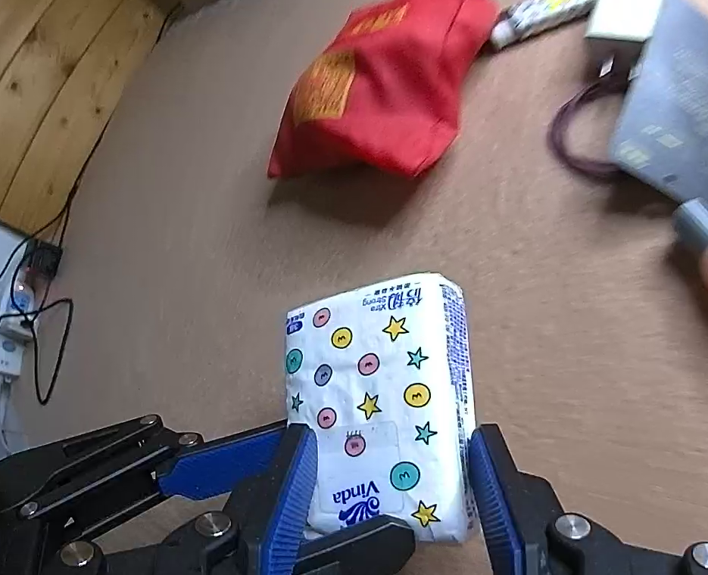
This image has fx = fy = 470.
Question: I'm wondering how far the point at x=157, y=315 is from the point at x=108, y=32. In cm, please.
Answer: Approximately 49.7 cm.

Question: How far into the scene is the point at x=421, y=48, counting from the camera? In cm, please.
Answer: It's roughly 18.1 cm from the lens.

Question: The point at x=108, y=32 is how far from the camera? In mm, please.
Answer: The camera is 530 mm from the point at x=108, y=32.

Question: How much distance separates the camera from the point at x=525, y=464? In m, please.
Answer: The depth is 0.142 m.

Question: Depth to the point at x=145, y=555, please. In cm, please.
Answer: It's roughly 7.0 cm from the lens.

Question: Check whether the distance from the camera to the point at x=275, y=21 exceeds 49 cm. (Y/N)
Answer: N.

